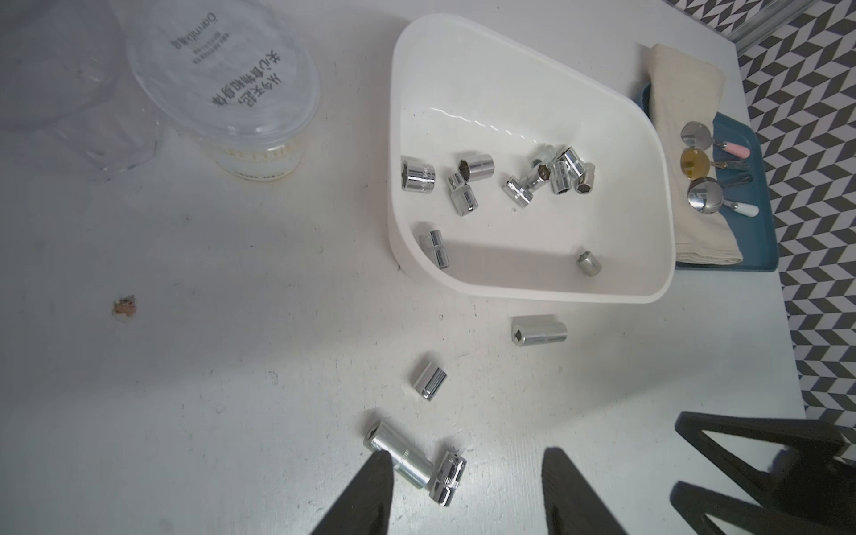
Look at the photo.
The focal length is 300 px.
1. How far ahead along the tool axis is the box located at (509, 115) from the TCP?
9.5 in
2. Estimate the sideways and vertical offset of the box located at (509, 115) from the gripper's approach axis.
right: 2.2 in, then up: 3.6 in
